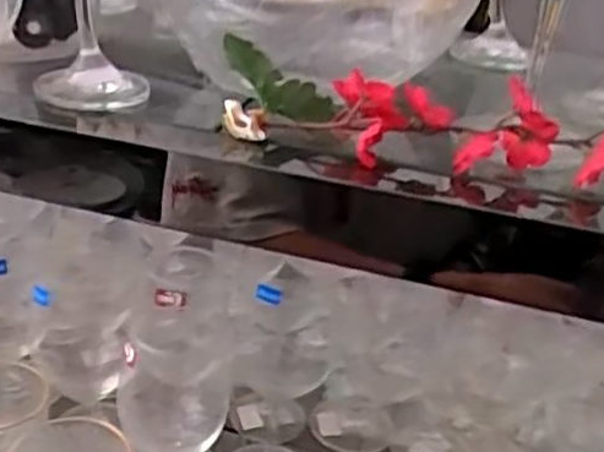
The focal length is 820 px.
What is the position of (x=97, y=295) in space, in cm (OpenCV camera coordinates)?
(-17.1, 5.8, 67.7)

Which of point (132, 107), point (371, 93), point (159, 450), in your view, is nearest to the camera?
point (371, 93)

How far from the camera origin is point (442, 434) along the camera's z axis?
2.583 ft

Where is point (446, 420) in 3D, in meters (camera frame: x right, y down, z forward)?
(0.138, 0.186, 0.792)

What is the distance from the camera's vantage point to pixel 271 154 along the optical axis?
19.09 inches

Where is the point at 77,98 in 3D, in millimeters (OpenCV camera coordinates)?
(-141, -80, 513)

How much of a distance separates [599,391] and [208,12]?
426 millimetres

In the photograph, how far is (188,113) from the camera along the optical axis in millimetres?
563

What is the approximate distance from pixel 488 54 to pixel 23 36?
0.375 meters

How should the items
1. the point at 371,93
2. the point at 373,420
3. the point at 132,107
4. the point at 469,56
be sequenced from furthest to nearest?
the point at 373,420 > the point at 469,56 > the point at 132,107 > the point at 371,93

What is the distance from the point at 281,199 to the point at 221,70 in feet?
0.657

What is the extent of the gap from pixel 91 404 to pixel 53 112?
230 millimetres

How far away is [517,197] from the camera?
47.8 centimetres

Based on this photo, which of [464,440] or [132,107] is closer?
[132,107]

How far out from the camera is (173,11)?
597mm

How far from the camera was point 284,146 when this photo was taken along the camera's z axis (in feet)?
1.587

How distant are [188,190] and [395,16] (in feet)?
0.844

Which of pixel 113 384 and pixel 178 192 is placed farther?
pixel 178 192

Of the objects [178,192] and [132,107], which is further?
[178,192]

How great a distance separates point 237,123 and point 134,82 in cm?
9.5

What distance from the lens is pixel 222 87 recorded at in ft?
1.832

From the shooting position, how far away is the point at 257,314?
774 mm

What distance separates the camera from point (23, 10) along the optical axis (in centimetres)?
57.0
